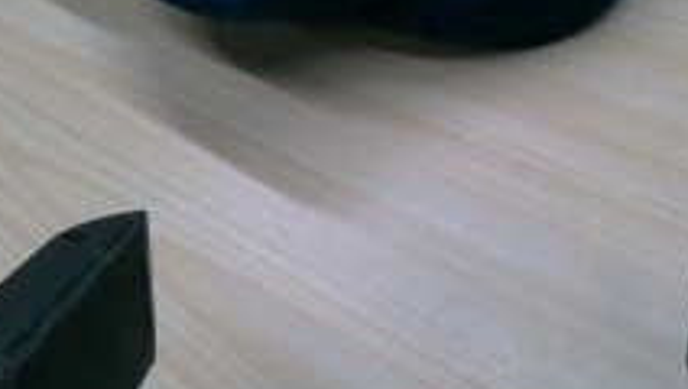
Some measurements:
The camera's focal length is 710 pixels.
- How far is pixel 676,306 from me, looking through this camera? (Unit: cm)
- 13.6 cm.
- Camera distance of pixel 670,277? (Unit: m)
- 0.141 m.
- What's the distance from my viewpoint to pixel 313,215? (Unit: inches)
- 6.4 in.
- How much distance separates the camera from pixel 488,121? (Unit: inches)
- 6.9 in.
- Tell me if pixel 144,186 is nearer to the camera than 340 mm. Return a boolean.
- True
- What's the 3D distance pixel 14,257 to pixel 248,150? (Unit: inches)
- 2.4 in.
